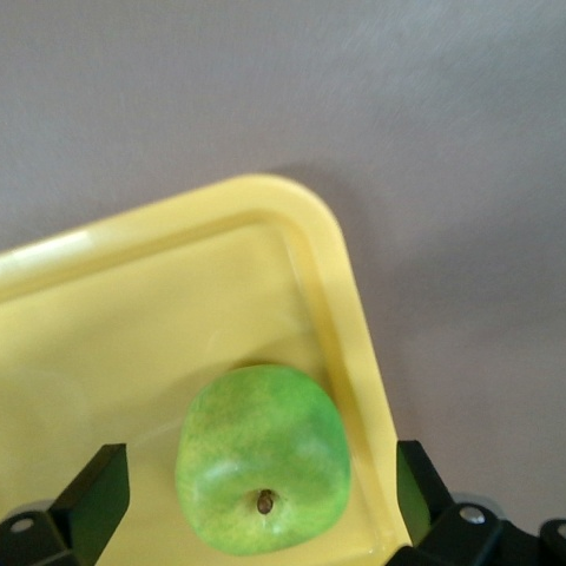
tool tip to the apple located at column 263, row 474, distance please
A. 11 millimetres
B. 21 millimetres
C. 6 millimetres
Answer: B.
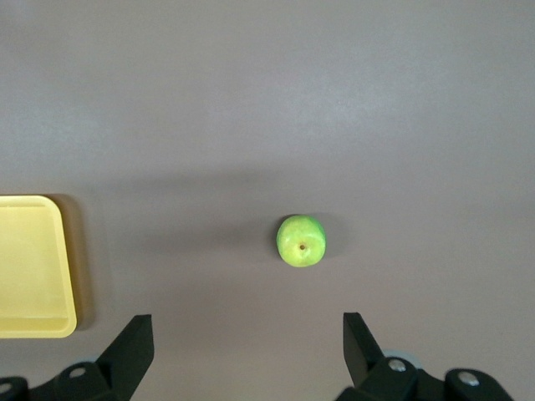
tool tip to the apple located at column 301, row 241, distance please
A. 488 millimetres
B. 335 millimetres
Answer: B.
